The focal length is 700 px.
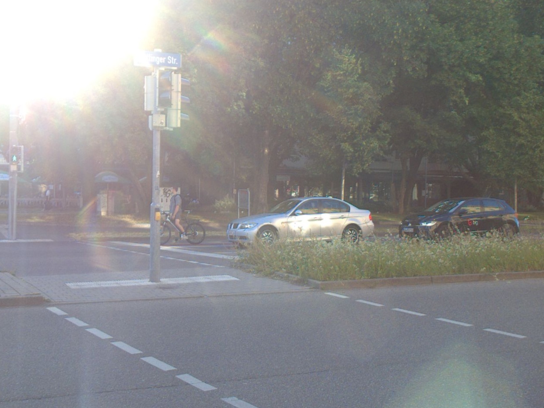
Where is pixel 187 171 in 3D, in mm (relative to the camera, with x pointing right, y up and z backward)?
(-7206, 2637, -58883)

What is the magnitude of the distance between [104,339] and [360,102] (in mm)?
24288

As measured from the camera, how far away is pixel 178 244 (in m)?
22.0

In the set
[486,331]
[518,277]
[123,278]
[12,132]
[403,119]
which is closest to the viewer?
[486,331]

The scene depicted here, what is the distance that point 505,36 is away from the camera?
35.3 metres

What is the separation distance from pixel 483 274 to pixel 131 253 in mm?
9199

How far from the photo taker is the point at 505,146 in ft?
116

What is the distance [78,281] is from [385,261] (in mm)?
4955

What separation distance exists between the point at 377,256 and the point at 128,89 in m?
18.9

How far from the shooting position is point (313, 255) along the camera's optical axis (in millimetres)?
11367

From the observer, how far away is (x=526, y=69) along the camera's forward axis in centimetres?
3533

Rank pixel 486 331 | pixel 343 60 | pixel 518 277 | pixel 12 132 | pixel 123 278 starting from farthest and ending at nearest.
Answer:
pixel 343 60, pixel 12 132, pixel 518 277, pixel 123 278, pixel 486 331

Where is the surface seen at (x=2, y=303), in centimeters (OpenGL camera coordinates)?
(-331, -116, -847)

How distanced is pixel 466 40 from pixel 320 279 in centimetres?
2610

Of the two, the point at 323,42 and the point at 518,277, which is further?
the point at 323,42

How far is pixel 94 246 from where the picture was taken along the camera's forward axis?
67.3 feet

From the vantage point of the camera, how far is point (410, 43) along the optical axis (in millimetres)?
32693

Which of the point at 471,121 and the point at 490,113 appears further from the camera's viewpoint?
the point at 471,121

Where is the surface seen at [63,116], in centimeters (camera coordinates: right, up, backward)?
(-873, 349, -2891)

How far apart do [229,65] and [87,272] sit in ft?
59.0

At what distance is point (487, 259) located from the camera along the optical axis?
1231 cm

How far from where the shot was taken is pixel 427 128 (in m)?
35.0

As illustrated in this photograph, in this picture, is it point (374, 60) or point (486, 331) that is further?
point (374, 60)
